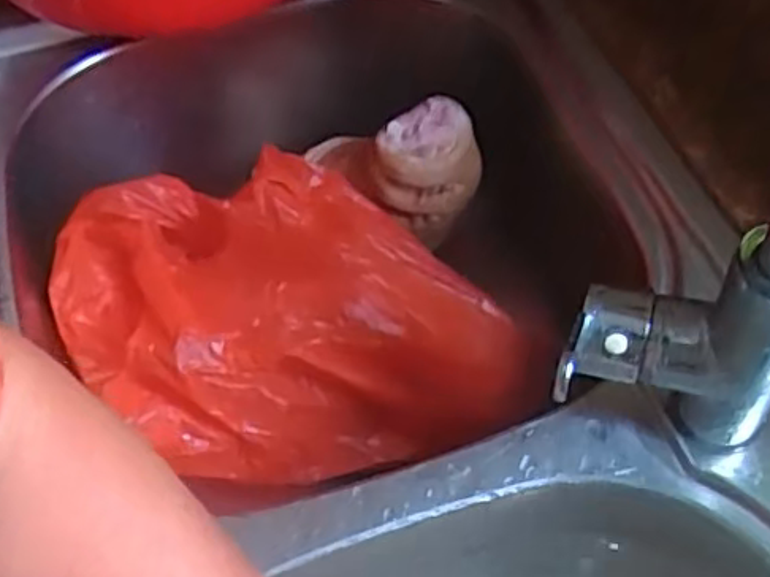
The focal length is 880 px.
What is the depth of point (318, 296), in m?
0.51
